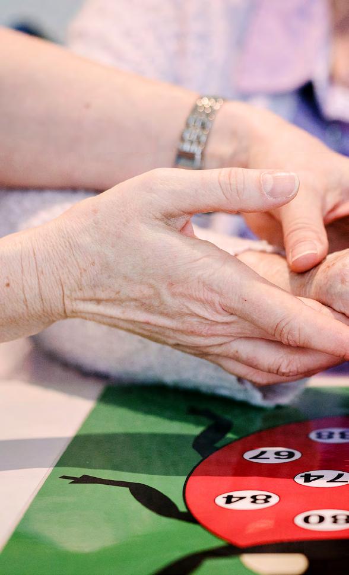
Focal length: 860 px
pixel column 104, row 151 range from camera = 21 in
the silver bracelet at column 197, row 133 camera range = 21 in
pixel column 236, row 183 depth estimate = 15 in
